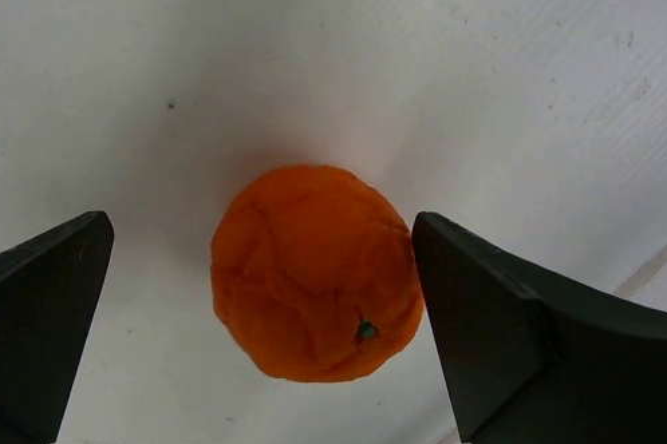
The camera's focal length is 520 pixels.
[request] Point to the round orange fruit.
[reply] (316, 292)
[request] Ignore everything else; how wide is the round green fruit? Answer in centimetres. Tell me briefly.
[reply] This image doesn't seem to have a round green fruit in it.
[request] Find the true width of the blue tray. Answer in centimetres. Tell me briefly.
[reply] No blue tray in view, so I can't say.
